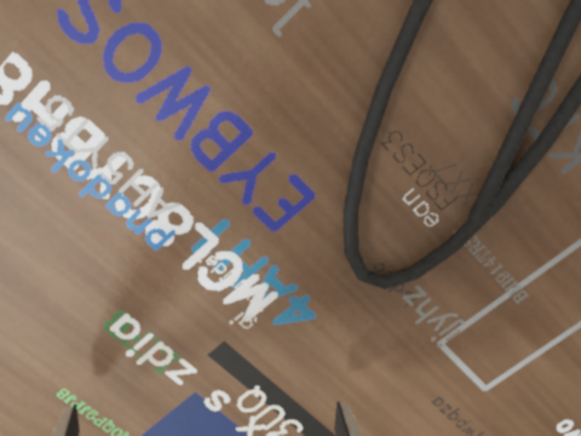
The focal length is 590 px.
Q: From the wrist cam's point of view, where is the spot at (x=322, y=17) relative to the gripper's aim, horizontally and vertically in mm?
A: 25mm right and 94mm up should do it.
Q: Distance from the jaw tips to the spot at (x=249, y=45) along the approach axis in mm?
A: The spot at (x=249, y=45): 15mm.
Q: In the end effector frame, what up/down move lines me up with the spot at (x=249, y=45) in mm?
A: About 89mm up.
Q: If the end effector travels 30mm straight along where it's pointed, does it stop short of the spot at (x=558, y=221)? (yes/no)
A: no
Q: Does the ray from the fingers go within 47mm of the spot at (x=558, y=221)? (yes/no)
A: no
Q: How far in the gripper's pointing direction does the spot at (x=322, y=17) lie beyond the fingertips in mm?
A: Around 15mm to go.
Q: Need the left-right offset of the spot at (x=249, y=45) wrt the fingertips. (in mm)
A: Around 9mm right.
